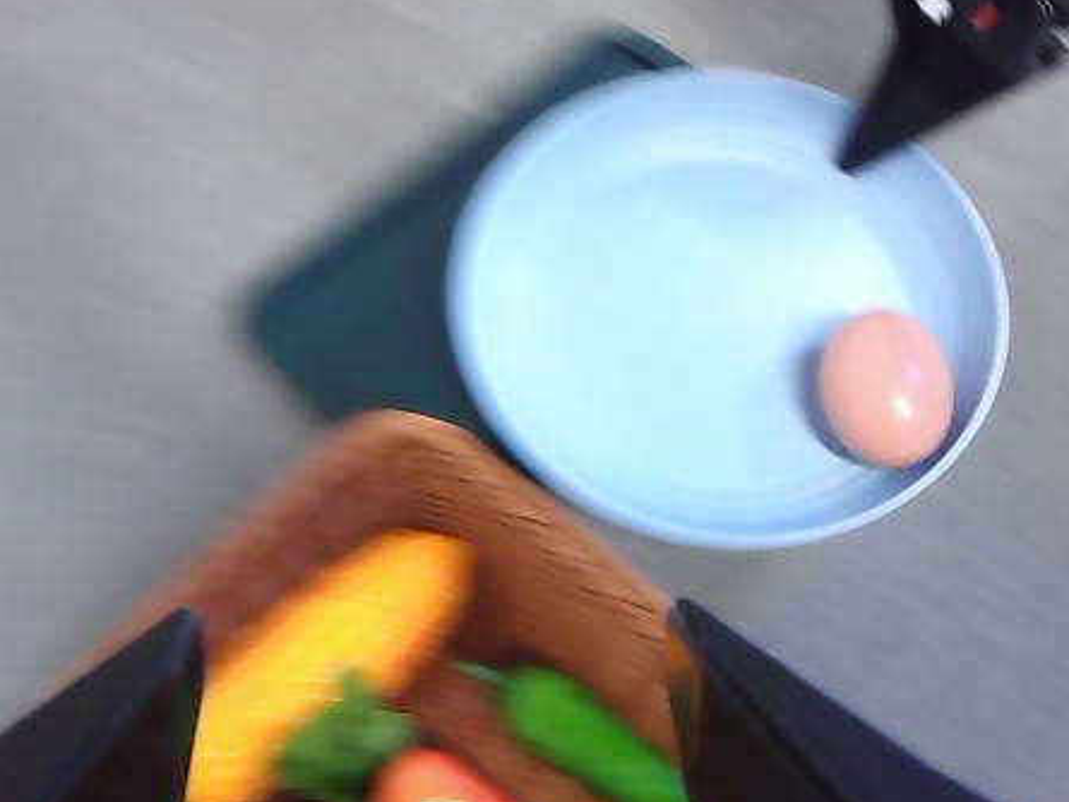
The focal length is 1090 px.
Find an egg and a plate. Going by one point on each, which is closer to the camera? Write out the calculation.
Egg: at (882, 378), depth: about 42.4 cm
Plate: at (664, 250), depth: about 49.2 cm
Comparison: 42.4 < 49.2
Closer: egg
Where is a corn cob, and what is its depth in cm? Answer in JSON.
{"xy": [375, 613], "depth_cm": 40.1}
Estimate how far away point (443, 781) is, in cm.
37.2
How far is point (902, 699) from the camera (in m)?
0.42
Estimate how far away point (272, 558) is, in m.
0.42
